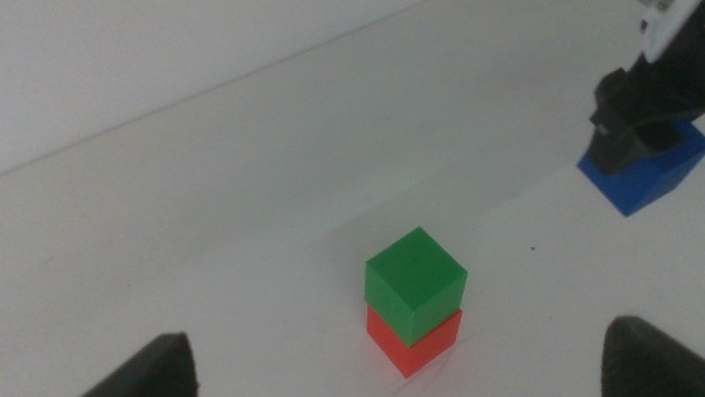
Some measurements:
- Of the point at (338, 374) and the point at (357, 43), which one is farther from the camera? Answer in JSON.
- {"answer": "point at (357, 43)"}
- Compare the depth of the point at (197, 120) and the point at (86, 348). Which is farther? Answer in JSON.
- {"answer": "point at (197, 120)"}
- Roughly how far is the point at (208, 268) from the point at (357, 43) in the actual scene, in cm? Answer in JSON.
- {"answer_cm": 34.9}
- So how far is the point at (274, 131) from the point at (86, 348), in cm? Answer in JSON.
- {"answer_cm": 28.2}
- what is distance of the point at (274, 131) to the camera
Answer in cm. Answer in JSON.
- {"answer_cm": 70.3}
